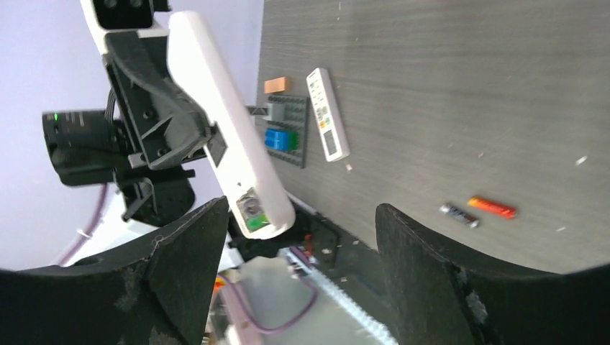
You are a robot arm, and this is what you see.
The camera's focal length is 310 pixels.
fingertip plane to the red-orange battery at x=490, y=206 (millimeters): 91
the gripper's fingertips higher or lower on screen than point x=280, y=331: higher
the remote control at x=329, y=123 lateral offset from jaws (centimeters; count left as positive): -3.6
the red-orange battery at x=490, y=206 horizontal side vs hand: right
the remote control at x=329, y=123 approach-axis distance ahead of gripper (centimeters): 28.2
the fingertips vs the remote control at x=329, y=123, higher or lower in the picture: lower
